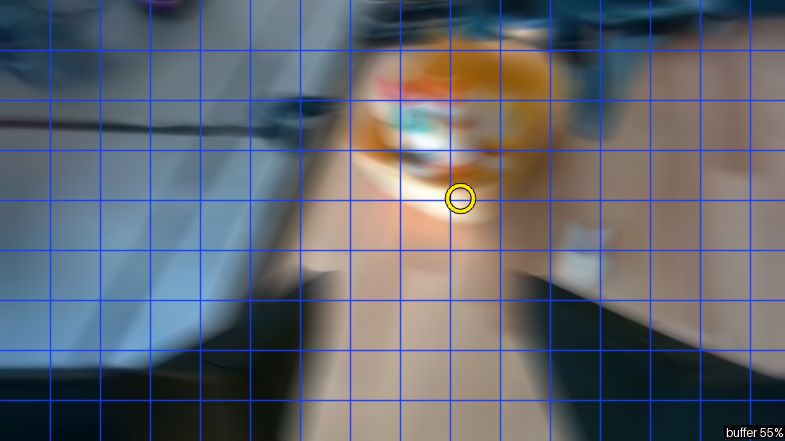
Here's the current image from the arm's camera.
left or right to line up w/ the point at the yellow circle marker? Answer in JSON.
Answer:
{"value": "right"}
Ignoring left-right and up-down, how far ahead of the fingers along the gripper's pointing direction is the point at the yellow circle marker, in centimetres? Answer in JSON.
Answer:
{"value_cm": 22}
